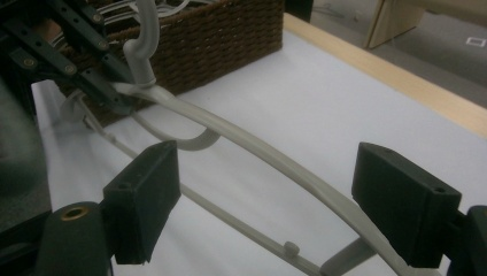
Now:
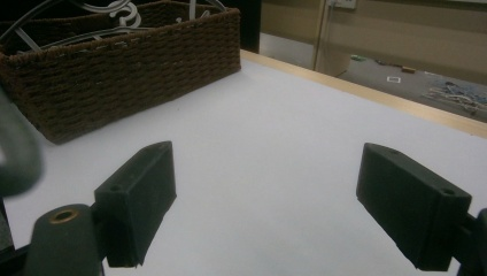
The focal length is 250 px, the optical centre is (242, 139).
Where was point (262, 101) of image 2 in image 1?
[298, 96]
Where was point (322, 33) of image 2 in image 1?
out of view
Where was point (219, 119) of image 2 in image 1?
[249, 116]
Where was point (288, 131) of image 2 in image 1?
[320, 142]
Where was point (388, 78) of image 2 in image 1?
[469, 40]
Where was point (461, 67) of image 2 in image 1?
out of view
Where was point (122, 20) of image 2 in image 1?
out of view
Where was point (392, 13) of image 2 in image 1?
out of view
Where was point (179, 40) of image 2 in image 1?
[214, 22]
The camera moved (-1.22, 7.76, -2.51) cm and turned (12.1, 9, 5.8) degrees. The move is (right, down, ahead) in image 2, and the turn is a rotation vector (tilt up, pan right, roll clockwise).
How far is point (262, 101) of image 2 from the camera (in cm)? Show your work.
Match in image 1: (298, 96)
Lens distortion: small
Without the rotation = (298, 96) rotated by (-12.1, -9, -5.8) degrees = (255, 146)
Shift in y = 146 - 101 = 45 px
Pixels from centre = 146 - 139 = 7 px
Depth = (focal length * move down - pixels from centre * move ahead) / shift = (250 * 7.76 - 7 * (-2.51)) / 45 = (1940 - (-17.57)) / 45 = 1957.57 / 45 = 43.5 cm
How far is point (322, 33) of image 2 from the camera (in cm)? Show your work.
Match in image 1: out of view, so can't triangulate
Estimated depth: about 167.5 cm
